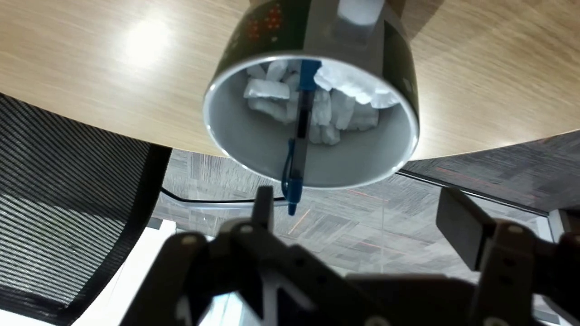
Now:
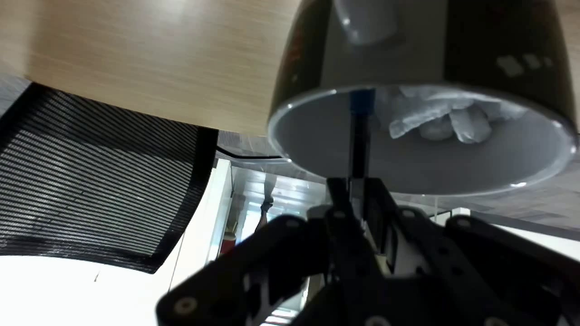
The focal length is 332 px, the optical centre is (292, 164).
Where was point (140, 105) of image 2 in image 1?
[85, 113]
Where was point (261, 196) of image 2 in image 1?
hidden
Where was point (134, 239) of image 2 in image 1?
[52, 282]
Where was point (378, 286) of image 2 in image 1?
on the gripper
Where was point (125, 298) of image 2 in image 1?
out of view
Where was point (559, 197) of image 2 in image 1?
hidden
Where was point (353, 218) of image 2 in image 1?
on the gripper
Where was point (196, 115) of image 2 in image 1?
[144, 127]
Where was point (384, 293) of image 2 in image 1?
on the gripper
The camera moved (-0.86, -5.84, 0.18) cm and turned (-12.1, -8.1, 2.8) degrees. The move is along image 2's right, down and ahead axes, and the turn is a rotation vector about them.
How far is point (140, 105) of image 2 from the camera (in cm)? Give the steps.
In image 1: (85, 113)
Lens distortion: small
Without the rotation = (85, 113) rotated by (12.1, 8.1, -2.8) degrees = (133, 54)
Parallax in y = 54 - 105 = -51 px
Pixels from centre = 54 - 164 = -110 px
Depth = (focal length × move down - pixels from centre × move ahead) / parallax = (332 × (-5.84) - (-110) × 0.18) / (-51) = (-1938.88 - (-19.8)) / (-51) = -1919.08 / (-51) = 37.6 cm
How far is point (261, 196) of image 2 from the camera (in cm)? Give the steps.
In image 1: hidden, so can't triangulate
Depth by eye ≈ 382.5 cm
